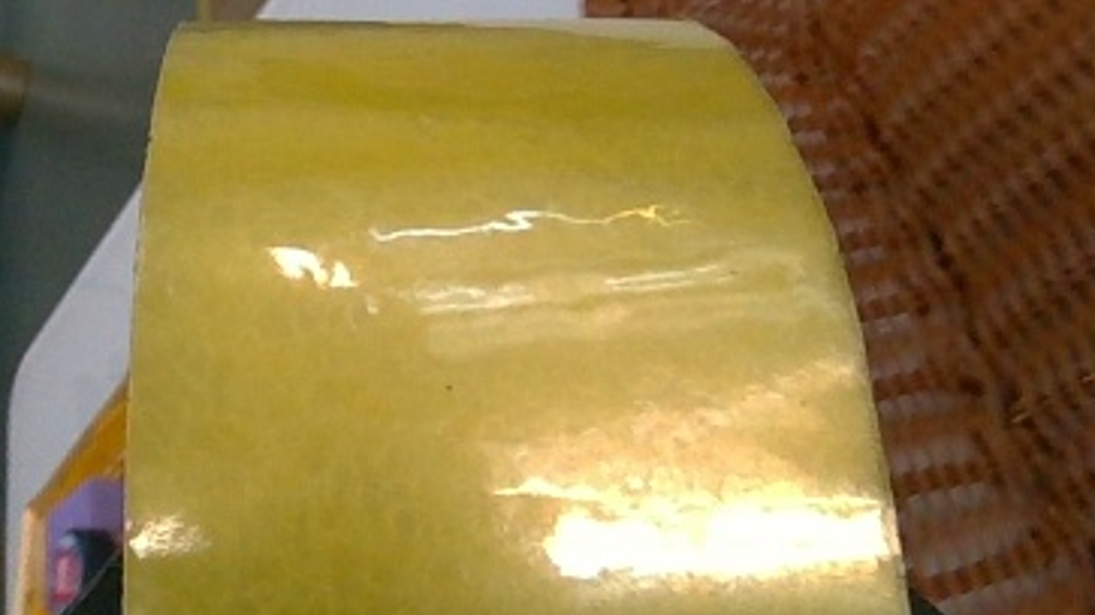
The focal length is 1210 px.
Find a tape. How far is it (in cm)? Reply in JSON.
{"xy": [517, 526], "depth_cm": 7.2}
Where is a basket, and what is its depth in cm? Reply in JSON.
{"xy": [1057, 140], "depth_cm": 28.0}
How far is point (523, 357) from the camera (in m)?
0.076
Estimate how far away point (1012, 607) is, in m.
0.248
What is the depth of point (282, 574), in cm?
7.0
